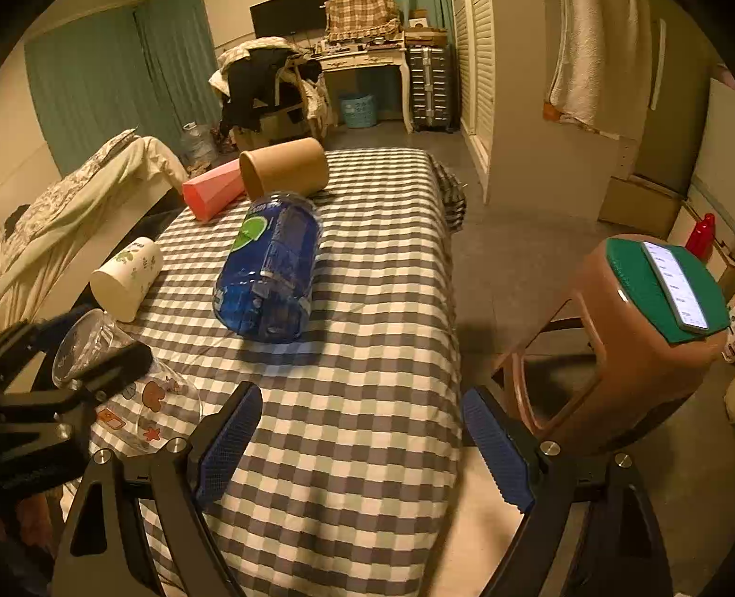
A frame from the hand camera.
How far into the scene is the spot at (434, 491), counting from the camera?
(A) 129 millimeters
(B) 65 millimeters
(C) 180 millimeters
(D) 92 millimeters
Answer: (A) 129 millimeters
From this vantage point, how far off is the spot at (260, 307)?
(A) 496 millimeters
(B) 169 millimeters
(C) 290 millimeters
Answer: (B) 169 millimeters
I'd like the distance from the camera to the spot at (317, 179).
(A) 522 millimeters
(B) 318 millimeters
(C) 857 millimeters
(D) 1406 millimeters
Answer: (B) 318 millimeters
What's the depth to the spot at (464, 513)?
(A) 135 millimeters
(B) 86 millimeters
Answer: (A) 135 millimeters
